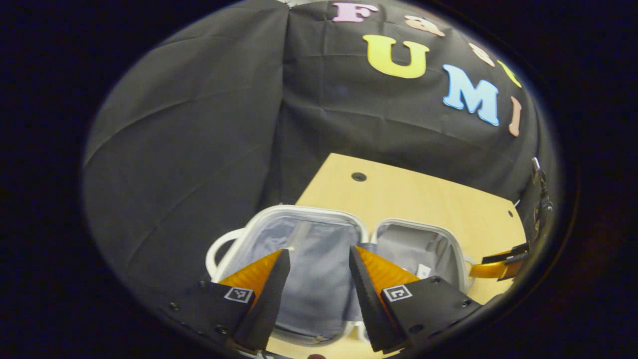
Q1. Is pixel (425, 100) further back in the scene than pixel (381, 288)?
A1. Yes.

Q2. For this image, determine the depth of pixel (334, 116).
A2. 84.9 cm.

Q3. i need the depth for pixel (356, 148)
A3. 88.4 cm.

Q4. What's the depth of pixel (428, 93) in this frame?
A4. 56.6 cm.

